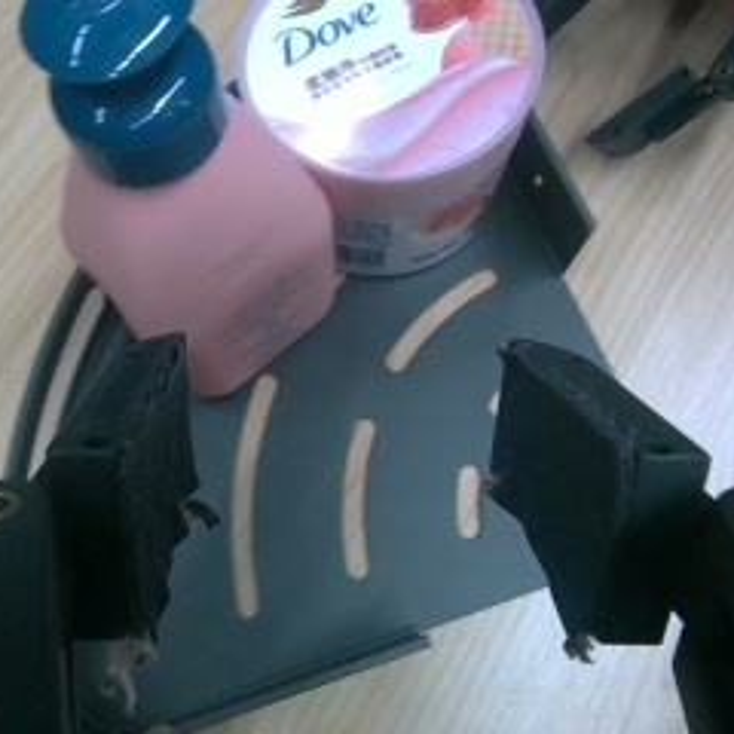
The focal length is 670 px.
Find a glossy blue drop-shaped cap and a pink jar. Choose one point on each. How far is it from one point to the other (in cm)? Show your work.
Glossy blue drop-shaped cap: at (93, 38), depth ~ 13.3 cm
Pink jar: at (386, 84), depth ~ 20.5 cm
Difference in the image plane ~ 7.3 cm
Depth difference = 20.5 - 13.3 = 7.2 cm
Distance = sqrt(difference in the image plane**2 + depth difference**2) = sqrt(7.3**2 + 7.2**2) = 10.3 cm
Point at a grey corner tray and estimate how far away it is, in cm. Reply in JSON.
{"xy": [334, 622], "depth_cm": 22.7}
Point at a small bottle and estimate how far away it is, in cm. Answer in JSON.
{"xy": [197, 227], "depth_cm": 16.3}
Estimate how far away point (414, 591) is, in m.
0.227
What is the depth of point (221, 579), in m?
0.235
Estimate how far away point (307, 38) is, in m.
0.213
